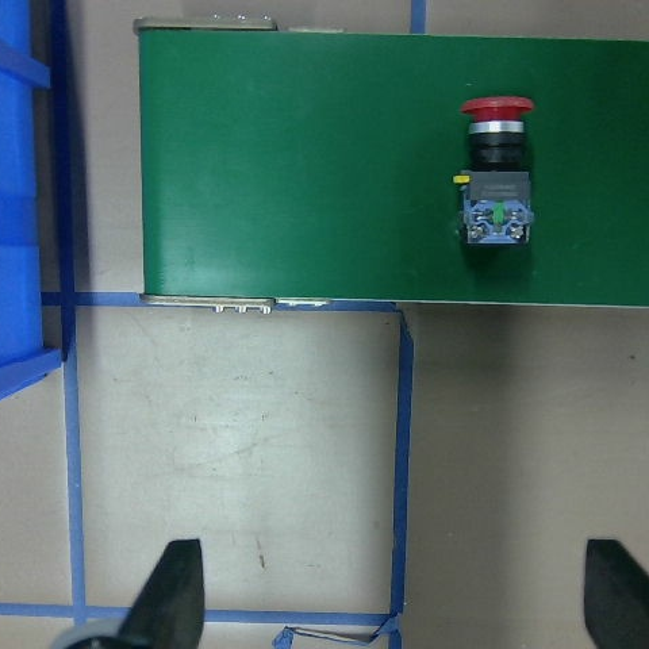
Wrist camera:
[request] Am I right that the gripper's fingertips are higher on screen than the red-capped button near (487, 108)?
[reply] No.
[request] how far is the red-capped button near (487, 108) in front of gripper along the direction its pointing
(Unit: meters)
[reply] 0.207 m.
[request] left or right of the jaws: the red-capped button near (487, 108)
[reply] Right.
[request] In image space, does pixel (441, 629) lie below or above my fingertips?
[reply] Below.
